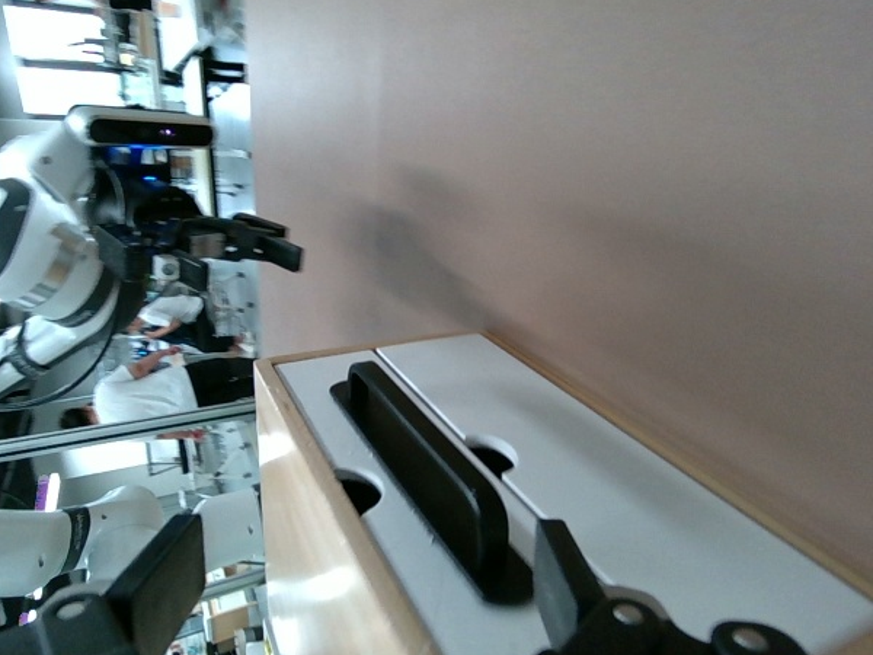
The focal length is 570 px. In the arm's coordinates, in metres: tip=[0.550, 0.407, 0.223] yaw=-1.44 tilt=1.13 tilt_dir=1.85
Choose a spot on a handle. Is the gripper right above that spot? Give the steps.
Handle: at (422, 460)
Spot straight below the gripper: (809, 399)
Offset right in the image ≈ -0.101 m
Offset up in the image ≈ -0.042 m
Image right, in the arm's axes = (cos(yaw), sin(yaw)) = (cos(-1.44), sin(-1.44)) = (0.130, -0.991)
Image up, in the arm's axes = (-sin(yaw), cos(yaw)) = (0.991, 0.130)
Move = offset right · image right + offset up · image up = -0.101 · (0.130, -0.991) + (-0.042) · (0.991, 0.130) = (-0.055, 0.095) m
Target = tip + move = (0.550, 0.407) + (-0.055, 0.095) = (0.495, 0.502) m
Length of the move = √((-0.055)² + 0.095²) = 0.110 m
Lined up (within 0.02 m)? 0.110 ≥ 0.02, so no
